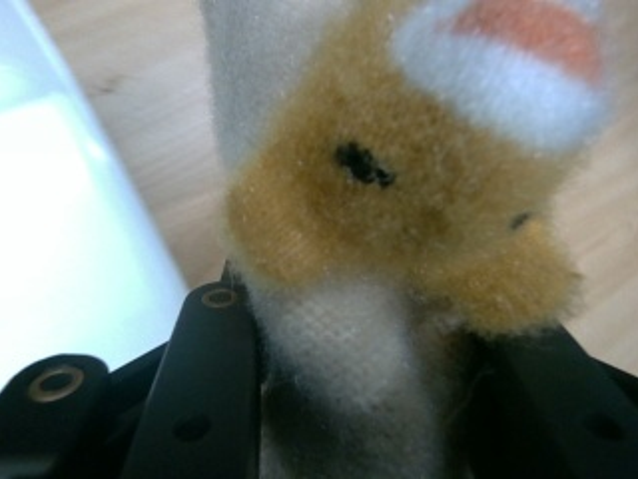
camera range to pixel (x=623, y=174): 34.2 cm
depth at pixel (x=154, y=154): 24.8 cm
3D dist pixel (x=154, y=154) to pixel (x=112, y=122): 2.9 cm
pixel (x=120, y=354) depth (from camera): 22.9 cm
distance camera to pixel (x=112, y=122): 24.4 cm
